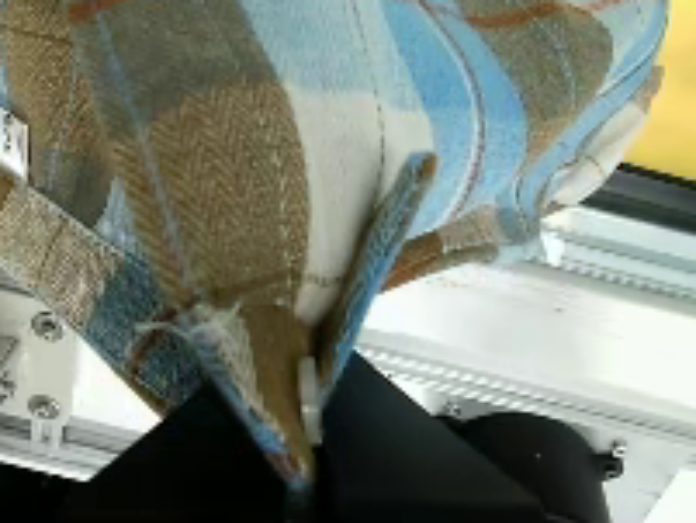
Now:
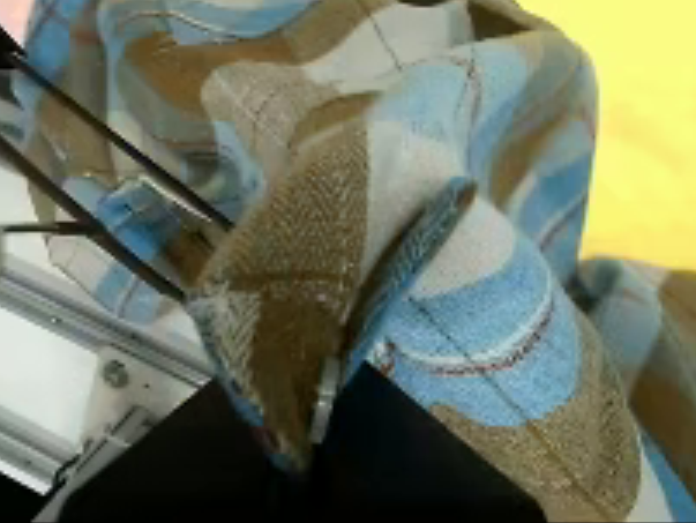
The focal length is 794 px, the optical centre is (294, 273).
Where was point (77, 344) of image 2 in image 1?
out of view
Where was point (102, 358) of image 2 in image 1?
out of view
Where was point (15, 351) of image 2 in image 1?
out of view
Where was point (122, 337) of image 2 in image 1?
out of view
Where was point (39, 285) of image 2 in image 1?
out of view
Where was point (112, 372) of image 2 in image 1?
out of view
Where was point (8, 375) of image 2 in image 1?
out of view
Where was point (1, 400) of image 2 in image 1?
out of view
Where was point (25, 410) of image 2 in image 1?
out of view
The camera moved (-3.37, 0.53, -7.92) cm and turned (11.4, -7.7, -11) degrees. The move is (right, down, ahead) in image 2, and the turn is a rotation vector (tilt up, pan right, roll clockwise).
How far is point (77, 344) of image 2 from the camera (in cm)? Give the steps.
Match in image 1: out of view, so can't triangulate
Estimated depth ≈ 59.3 cm
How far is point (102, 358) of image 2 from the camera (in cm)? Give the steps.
Match in image 1: out of view, so can't triangulate
Estimated depth ≈ 58.7 cm
